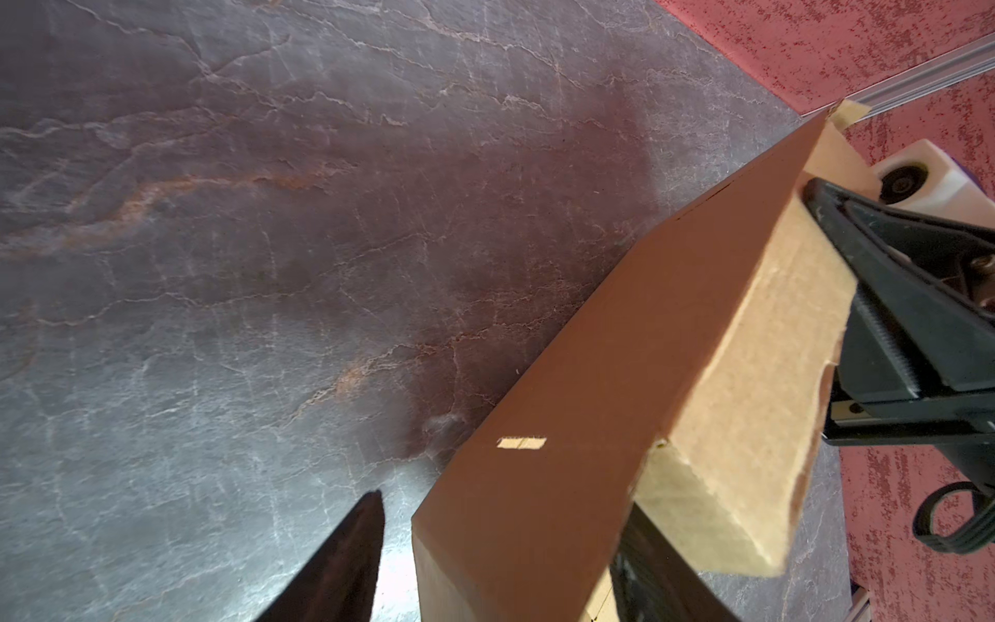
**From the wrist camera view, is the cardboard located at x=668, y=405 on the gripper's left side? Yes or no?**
No.

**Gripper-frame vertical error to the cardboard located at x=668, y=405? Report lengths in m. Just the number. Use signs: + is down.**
-0.029

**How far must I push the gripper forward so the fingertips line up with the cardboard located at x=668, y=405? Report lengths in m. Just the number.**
0.006

